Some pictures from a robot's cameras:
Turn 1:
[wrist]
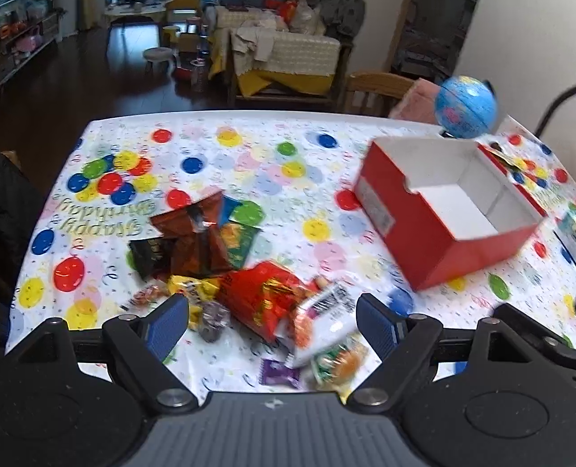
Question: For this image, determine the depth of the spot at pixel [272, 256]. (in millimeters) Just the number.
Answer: 436

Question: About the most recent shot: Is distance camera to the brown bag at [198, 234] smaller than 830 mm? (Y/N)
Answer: Y

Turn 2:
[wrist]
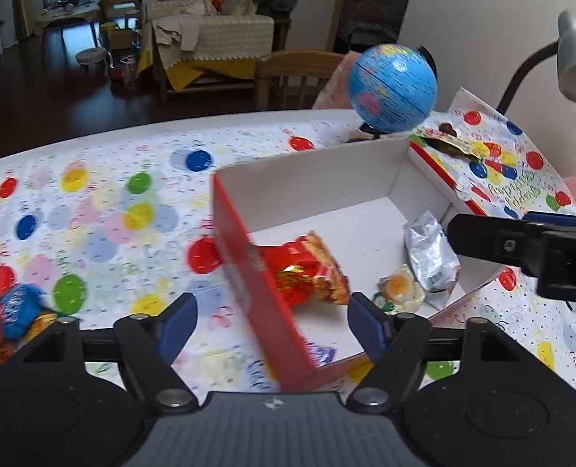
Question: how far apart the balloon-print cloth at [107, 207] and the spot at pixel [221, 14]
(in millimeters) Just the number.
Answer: 1921

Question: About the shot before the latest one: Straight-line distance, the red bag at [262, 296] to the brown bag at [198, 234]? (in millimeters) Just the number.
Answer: 95

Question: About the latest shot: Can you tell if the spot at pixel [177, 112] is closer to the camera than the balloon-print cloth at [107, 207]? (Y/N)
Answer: N

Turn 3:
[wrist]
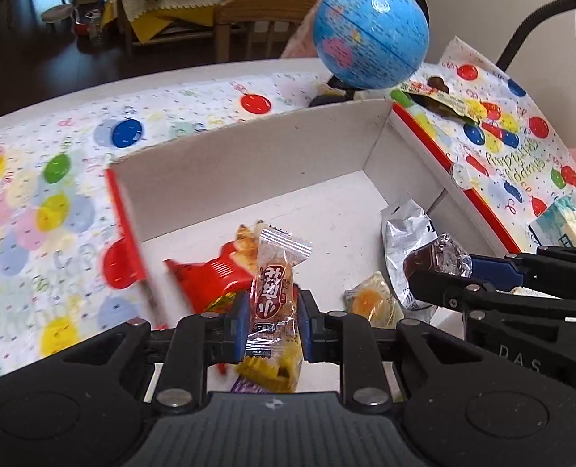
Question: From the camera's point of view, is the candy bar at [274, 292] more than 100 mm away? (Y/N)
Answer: Y

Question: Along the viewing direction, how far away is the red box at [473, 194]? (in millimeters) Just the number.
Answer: 272

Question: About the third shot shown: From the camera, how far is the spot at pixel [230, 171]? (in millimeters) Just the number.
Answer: 289

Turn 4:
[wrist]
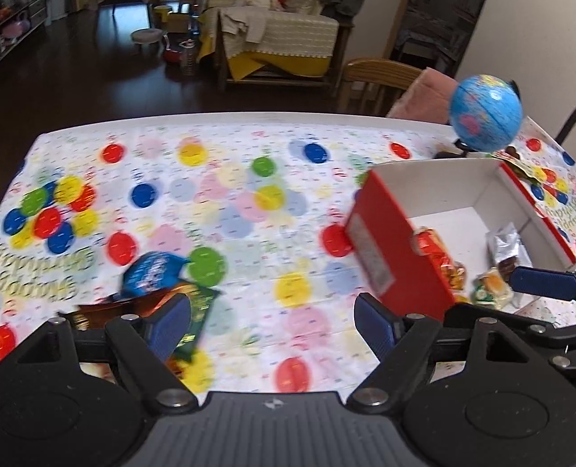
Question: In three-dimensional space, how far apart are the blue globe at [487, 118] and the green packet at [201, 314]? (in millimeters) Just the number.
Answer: 506

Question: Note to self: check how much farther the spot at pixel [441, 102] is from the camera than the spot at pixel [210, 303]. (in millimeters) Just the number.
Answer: 548

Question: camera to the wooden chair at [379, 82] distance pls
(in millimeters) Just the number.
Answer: 912

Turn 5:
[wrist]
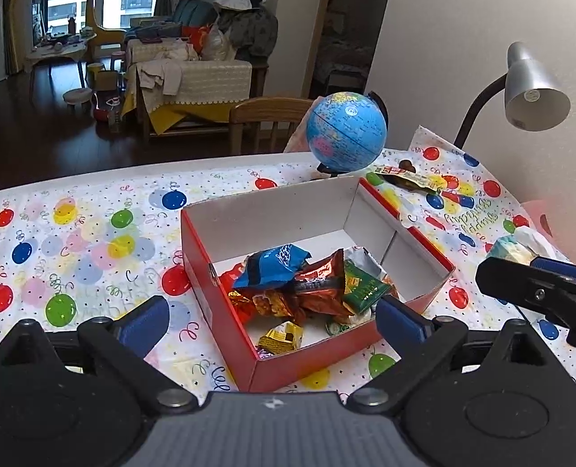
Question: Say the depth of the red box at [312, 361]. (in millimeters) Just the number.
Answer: 327

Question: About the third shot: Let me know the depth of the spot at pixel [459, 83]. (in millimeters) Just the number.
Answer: 562

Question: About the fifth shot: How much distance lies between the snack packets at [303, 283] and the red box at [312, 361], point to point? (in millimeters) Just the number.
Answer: 97

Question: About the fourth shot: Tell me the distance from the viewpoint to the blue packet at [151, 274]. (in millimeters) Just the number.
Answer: 305

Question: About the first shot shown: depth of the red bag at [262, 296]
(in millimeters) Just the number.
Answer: 321

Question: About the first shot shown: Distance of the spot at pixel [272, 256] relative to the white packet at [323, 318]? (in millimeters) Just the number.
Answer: 130

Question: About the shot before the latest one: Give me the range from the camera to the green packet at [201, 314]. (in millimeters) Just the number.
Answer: 325

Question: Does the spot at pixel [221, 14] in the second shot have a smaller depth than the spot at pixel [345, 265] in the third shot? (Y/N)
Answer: N

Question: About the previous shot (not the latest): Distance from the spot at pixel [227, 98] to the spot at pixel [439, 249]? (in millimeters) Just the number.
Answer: 1955

